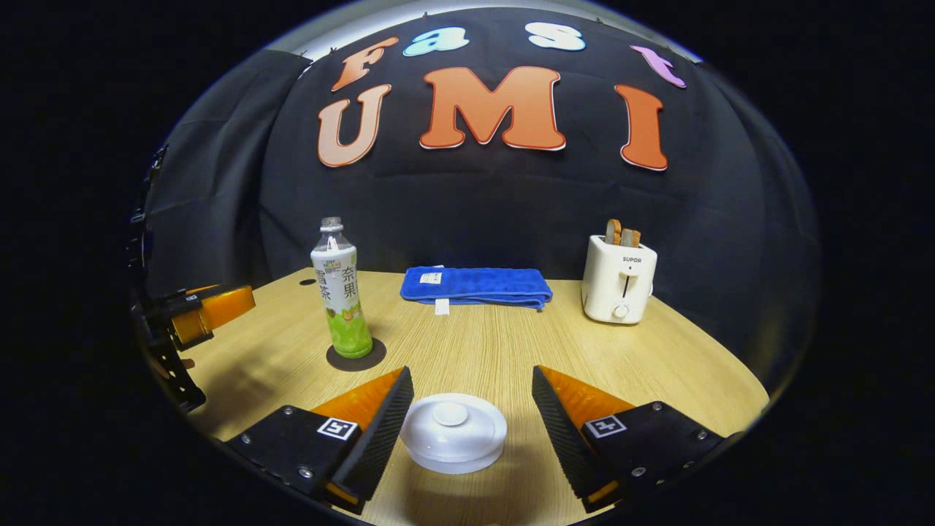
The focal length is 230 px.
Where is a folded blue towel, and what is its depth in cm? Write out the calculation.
Location: (475, 285)
Edges: (402, 282), (551, 290)
Apparent size = √((551 - 402)² + (290 - 282)²) = 149 px
True size ≈ 37.1 cm
Depth = focal length · true size / apparent size = 230 · 37.1 / 149 = 57.3 cm
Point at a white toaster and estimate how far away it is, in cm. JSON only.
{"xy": [619, 281], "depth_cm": 36.5}
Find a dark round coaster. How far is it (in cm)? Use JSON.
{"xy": [374, 358], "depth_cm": 29.3}
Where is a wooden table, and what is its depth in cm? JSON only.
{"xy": [584, 365], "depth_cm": 27.8}
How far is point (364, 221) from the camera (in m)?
0.659
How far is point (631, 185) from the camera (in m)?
0.482
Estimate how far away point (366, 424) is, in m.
0.073
